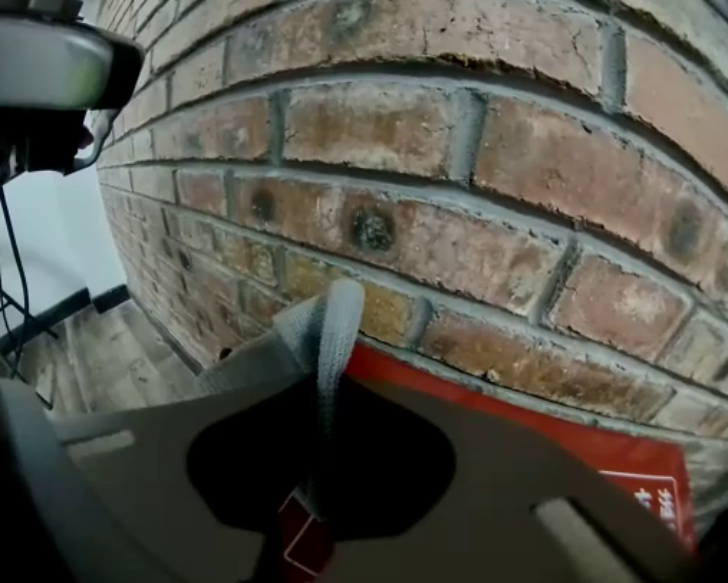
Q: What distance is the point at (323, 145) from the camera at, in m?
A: 0.113 m
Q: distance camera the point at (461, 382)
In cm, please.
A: 16.0 cm
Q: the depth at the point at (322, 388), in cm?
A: 9.5 cm
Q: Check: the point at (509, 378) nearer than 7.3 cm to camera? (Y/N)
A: N
